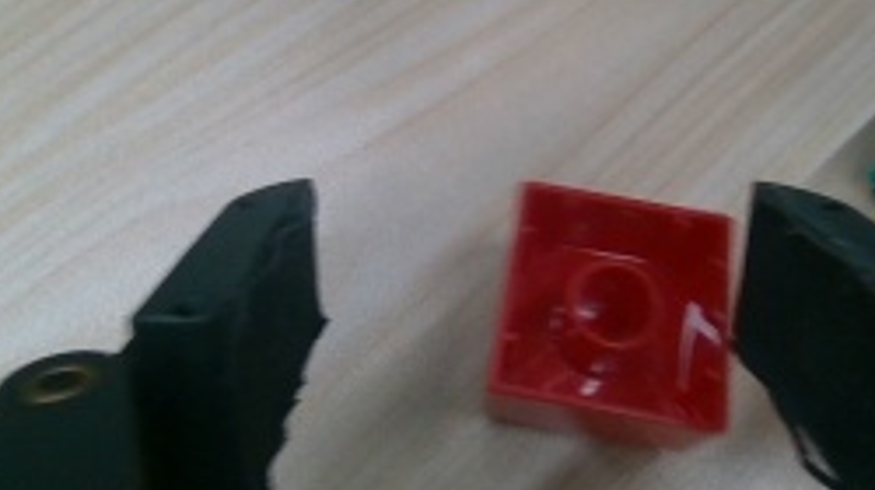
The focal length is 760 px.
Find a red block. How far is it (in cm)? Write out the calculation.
Location: (610, 334)
Endpoints: (506, 299), (730, 338)
Apparent size = sqrt((730 - 506)**2 + (338 - 299)**2) = 227 px
True size ~ 3.2 cm
Distance = focal length * true size / apparent size = 760 * 3.2 / 227 = 10.7 cm
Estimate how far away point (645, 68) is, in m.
0.150
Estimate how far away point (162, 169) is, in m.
0.139
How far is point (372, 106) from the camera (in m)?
0.145
